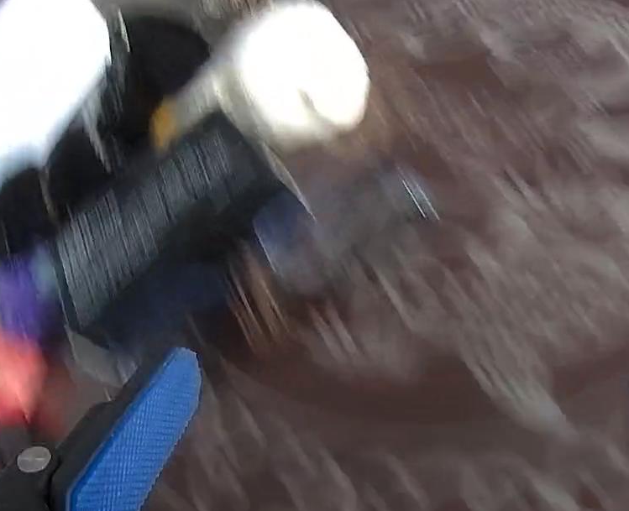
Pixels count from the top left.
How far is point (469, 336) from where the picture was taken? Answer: 14.8 cm
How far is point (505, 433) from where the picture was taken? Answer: 12.9 cm
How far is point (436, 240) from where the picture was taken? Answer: 16.9 cm
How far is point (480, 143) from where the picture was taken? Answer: 17.9 cm
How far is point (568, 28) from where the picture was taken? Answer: 18.8 cm
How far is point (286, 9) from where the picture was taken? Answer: 21.2 cm
